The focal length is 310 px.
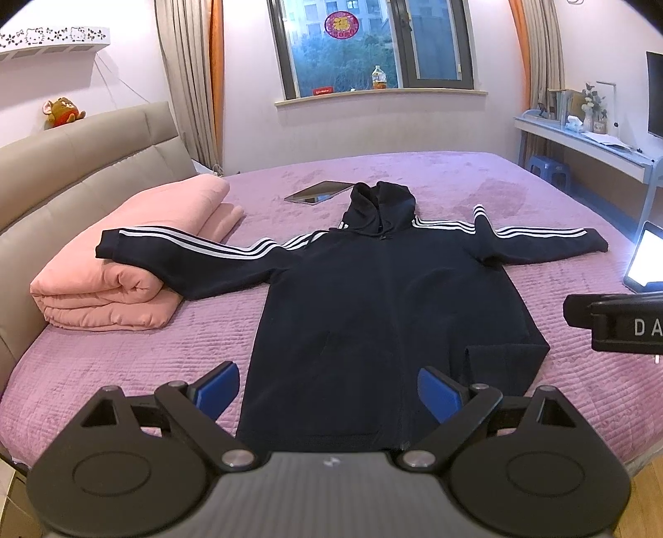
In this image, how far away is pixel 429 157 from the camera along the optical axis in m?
1.48

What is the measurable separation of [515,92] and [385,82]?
3.622ft

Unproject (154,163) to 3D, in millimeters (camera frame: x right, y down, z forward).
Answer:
(-932, -700, 1345)

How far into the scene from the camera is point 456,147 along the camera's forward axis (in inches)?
83.55

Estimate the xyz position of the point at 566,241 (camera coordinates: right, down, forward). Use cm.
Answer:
(62.8, -14.4, 64.3)

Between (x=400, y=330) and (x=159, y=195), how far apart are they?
33.53 inches

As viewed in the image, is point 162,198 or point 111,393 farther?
point 162,198

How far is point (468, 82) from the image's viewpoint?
189.0cm

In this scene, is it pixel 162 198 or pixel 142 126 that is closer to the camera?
pixel 162 198

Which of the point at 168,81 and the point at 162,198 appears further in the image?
the point at 168,81

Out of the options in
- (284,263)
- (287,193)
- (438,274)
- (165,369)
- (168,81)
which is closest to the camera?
(165,369)

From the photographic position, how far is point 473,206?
0.90 metres

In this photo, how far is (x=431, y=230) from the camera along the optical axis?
0.77 meters

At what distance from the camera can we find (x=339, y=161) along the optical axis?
158.1 centimetres

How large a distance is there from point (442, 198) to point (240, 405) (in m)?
0.91

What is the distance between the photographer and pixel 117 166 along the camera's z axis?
108.9 cm

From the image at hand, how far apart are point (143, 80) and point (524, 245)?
225.9cm

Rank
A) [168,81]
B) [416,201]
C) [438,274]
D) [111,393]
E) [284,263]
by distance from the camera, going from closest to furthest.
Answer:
[111,393], [438,274], [284,263], [416,201], [168,81]

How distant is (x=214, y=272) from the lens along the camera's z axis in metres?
0.71

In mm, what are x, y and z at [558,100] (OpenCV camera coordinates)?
(1821, -1558, 1597)

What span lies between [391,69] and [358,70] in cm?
26.4

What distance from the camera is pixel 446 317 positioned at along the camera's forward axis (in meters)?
0.50

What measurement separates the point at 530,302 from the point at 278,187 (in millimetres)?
1140
